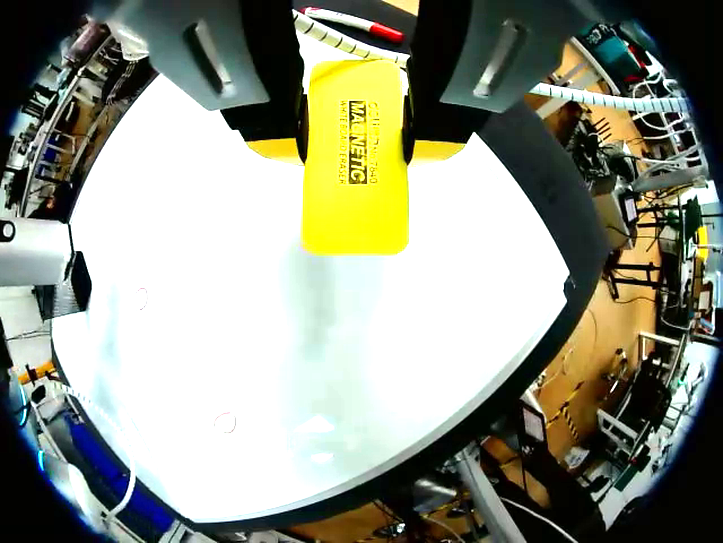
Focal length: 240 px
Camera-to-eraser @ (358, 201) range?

9.2 centimeters

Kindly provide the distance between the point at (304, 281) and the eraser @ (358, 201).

10.5 centimeters

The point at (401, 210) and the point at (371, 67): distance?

7.0 centimeters

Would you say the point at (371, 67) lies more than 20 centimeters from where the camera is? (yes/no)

no

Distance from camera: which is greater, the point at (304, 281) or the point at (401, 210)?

the point at (304, 281)

